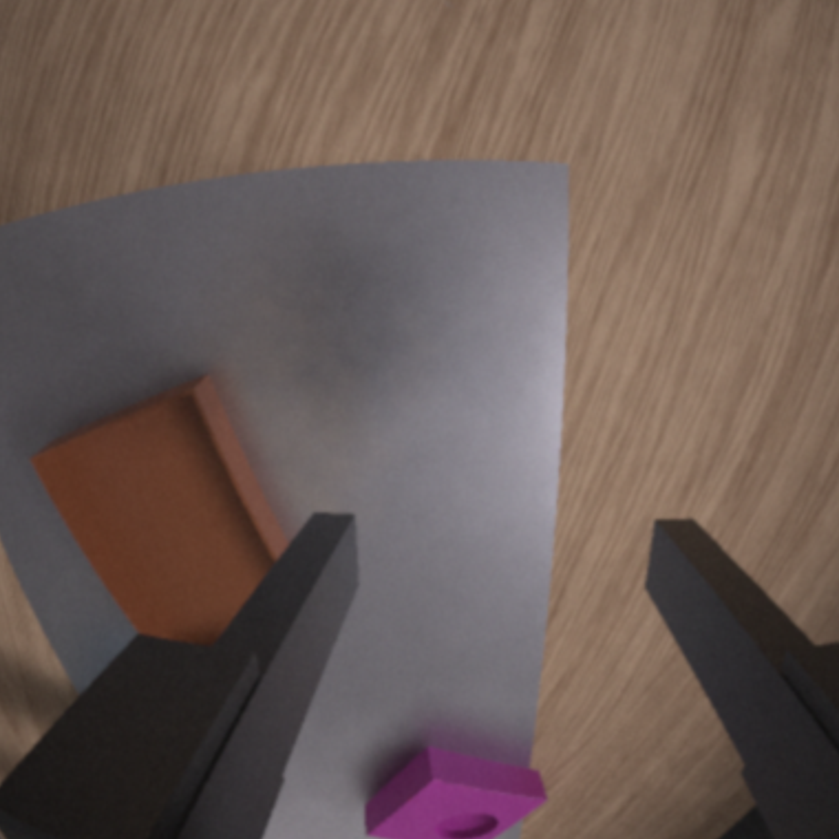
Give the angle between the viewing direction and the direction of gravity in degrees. 21 degrees
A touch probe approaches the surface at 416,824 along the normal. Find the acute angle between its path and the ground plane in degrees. 90 degrees
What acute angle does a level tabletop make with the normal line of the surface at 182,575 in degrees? 90 degrees
